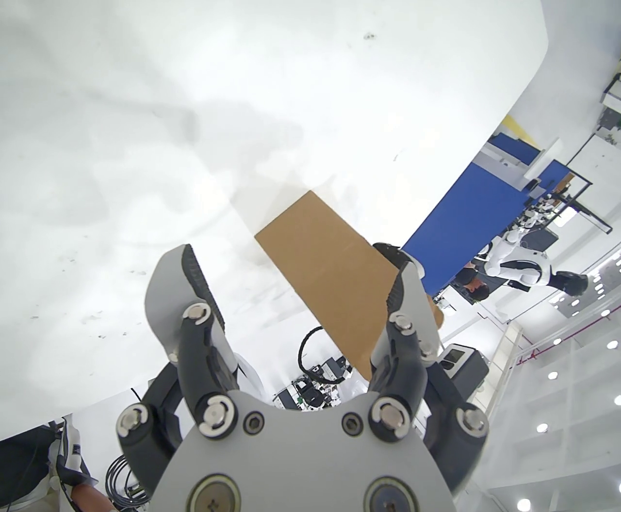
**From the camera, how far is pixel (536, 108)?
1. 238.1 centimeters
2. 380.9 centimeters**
1. 238.1 centimeters

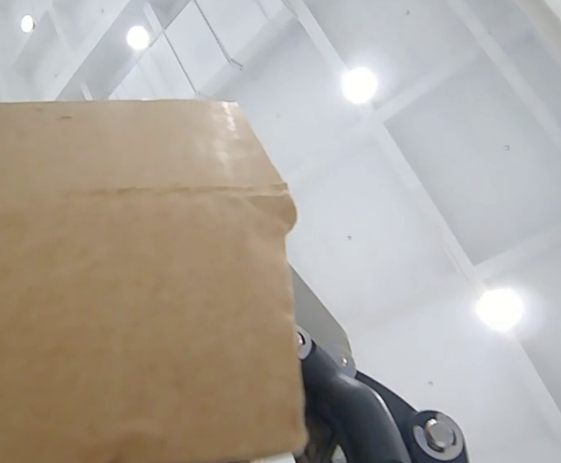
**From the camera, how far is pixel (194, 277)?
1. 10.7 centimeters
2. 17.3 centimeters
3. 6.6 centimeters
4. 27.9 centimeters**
3. 6.6 centimeters

